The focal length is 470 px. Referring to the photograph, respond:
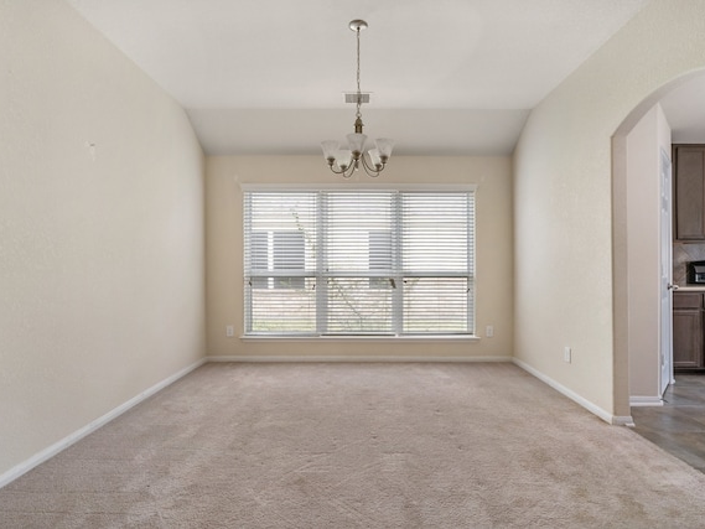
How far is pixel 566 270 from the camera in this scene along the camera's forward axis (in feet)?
13.0

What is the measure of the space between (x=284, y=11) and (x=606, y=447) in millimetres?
3360

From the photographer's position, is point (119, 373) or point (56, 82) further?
point (119, 373)

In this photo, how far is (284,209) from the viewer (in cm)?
552

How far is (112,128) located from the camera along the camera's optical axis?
11.4 ft

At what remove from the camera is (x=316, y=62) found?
375cm

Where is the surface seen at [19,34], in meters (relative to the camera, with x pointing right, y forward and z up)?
(-1.77, 2.53, 1.23)

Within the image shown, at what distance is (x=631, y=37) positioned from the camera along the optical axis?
3012 millimetres

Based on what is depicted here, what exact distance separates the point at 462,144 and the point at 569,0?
248cm

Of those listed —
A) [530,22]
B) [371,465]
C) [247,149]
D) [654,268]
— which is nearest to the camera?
[371,465]

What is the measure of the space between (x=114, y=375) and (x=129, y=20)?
2463 millimetres

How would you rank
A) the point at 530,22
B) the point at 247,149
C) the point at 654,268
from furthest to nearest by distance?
the point at 247,149
the point at 654,268
the point at 530,22

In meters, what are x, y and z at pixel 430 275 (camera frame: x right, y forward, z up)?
(0.92, 5.50, -0.13)

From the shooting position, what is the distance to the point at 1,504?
7.24 feet

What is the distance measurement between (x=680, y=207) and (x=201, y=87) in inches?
201

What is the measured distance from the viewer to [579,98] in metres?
3.74

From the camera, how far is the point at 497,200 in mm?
5468

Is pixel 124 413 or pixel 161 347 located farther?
pixel 161 347

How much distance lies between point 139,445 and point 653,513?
9.17 feet

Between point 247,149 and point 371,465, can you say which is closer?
point 371,465

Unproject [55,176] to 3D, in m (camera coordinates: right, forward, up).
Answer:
(-1.77, 2.83, 0.52)

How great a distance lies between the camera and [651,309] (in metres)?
3.70

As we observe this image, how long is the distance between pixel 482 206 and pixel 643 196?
6.35 feet
